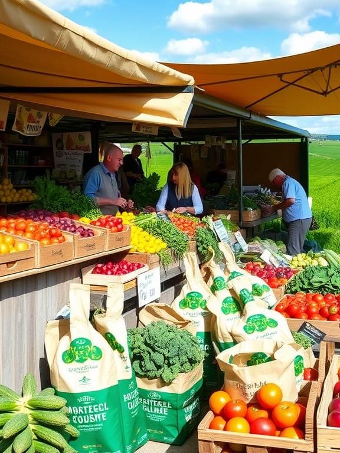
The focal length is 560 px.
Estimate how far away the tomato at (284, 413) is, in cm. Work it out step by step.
Opposite edges: (271, 415), (300, 415)
Actual size ≈ 15.2 cm
Apparent size = 300 - 271 = 29 px
Distance from the camera = focal length · actual size / apparent size = 560 · 15.2 / 29 = 293.5 cm
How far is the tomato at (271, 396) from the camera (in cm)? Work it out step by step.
Opposite edges: (270, 383), (270, 410)
Actual size ≈ 14.6 cm
Apparent size = 410 - 383 = 27 px
Distance from the camera = focal length · actual size / apparent size = 560 · 14.6 / 27 = 302.8 cm
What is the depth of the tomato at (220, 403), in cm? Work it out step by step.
Opposite edges: (225, 391), (210, 410)
Actual size ≈ 13.4 cm
Apparent size = √((225 - 210)² + (410 - 391)²) = 24 px
Distance from the camera = focal length · actual size / apparent size = 560 · 13.4 / 24 = 312.7 cm
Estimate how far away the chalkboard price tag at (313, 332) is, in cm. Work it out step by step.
Opposite edges: (301, 325), (322, 340)
Actual size ≈ 22.5 cm
Apparent size = √((322 - 301)² + (340 - 325)²) = 26 px
Distance from the camera = focal length · actual size / apparent size = 560 · 22.5 / 26 = 484.6 cm
